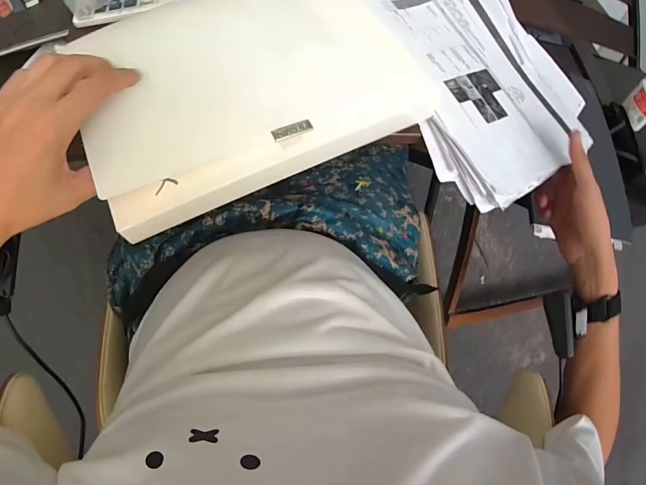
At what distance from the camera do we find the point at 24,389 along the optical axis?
270 millimetres

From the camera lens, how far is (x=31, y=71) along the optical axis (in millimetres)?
201

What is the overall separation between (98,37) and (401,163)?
48.8 centimetres

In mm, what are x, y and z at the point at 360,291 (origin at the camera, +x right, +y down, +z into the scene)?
(35, 43, 356)

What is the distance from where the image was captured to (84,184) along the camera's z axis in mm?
244

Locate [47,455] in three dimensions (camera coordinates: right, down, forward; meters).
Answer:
(-0.224, 0.197, 0.250)

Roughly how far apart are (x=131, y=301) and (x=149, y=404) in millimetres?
263

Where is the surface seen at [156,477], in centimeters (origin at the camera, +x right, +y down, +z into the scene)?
(-8.6, 13.9, 18.7)

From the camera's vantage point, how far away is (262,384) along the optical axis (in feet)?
0.849

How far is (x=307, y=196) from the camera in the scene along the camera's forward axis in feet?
1.824

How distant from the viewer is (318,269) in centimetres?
35.5

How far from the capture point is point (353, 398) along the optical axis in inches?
9.90

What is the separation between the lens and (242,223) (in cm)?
47.7

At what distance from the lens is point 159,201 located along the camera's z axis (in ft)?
0.943

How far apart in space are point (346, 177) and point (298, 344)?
0.349m
